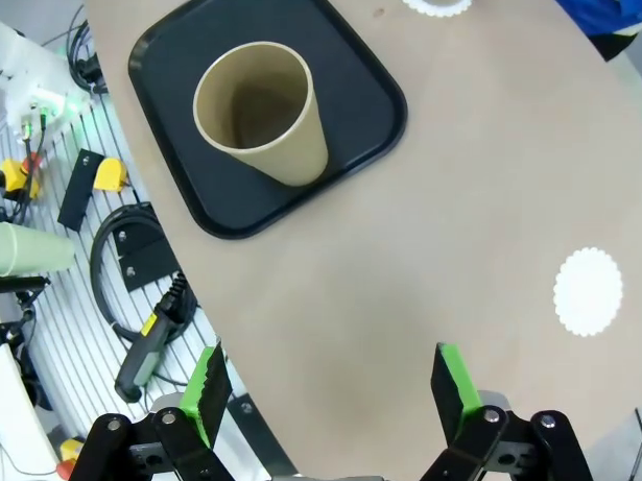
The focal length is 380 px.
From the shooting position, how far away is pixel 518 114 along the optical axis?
1.209 feet

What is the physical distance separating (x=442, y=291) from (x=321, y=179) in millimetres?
170

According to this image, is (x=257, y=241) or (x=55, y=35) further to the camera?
(x=55, y=35)

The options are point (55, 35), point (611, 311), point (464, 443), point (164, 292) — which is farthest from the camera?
point (55, 35)

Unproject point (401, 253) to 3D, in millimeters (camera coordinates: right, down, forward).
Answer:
(81, 13, 380)

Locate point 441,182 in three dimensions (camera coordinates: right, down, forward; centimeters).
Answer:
(12.4, -6.1, 37.8)

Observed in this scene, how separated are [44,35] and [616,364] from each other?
128.6cm

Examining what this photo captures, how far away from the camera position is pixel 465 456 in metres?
0.074

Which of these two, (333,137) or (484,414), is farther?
(333,137)

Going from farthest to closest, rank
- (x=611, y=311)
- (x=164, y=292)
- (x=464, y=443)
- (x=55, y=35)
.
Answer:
(x=55, y=35) > (x=164, y=292) > (x=611, y=311) > (x=464, y=443)

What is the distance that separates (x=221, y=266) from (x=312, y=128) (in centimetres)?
20.4

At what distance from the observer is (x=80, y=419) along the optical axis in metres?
0.594

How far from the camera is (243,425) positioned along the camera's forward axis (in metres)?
0.524

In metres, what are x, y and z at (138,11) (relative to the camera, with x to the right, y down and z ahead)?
(-0.279, -0.351, 0.460)

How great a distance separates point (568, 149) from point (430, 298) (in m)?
0.234

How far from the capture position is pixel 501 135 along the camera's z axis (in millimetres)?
371

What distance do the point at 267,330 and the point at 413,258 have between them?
171mm

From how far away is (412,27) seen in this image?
393mm

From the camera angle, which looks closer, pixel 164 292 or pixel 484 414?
pixel 484 414

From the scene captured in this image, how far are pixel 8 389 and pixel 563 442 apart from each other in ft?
2.987

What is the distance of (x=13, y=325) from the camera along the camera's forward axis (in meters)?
0.574

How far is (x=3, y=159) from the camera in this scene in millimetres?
661

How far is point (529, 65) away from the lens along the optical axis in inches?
14.52
